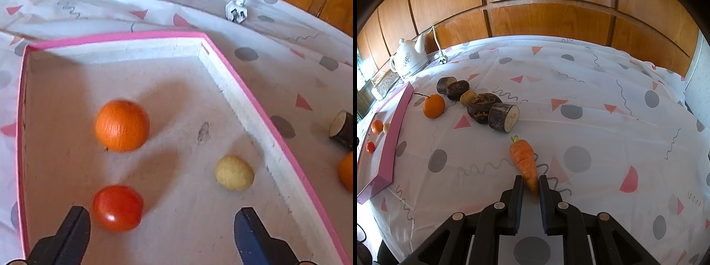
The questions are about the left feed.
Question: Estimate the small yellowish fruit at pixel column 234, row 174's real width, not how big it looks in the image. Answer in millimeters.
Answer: 29

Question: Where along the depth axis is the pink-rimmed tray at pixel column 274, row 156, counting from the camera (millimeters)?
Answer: 211

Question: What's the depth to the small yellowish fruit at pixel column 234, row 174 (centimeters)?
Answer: 19

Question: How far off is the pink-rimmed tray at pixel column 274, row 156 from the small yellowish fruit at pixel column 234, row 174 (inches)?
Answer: 2

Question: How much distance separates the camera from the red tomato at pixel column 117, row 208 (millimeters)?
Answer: 156

